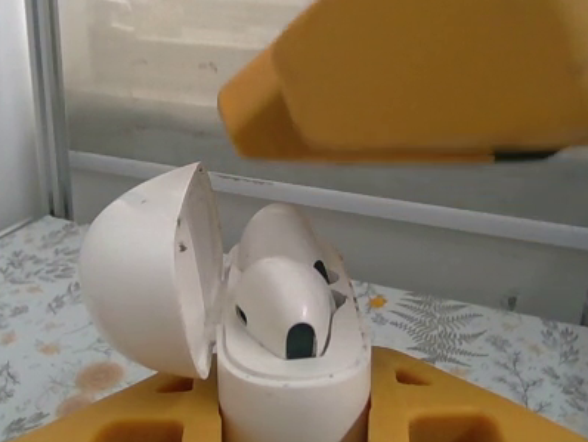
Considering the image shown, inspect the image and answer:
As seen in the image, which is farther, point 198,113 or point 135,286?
point 198,113

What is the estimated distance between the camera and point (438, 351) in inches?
22.79

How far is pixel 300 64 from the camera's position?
0.078m

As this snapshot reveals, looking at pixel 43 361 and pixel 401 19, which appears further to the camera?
pixel 43 361

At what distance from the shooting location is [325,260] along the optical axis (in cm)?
8.9

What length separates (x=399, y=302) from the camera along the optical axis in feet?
2.155

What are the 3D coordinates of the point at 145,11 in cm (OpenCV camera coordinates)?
(-20.4, -28.9, 77.3)

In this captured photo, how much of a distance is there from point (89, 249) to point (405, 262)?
74.3 cm

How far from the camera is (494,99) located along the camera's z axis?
0.217 feet

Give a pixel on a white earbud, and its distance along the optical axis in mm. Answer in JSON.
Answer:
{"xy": [285, 314], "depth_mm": 72}

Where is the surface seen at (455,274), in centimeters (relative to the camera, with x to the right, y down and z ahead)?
(21.4, 6.9, 78.4)

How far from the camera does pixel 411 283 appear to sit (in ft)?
2.641

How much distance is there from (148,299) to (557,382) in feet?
1.817

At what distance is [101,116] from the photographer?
2.824 feet

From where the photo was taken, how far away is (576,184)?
70.0cm

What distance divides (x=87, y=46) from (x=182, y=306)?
0.844 metres

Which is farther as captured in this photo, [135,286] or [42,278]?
[42,278]

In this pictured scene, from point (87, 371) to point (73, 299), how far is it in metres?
0.128
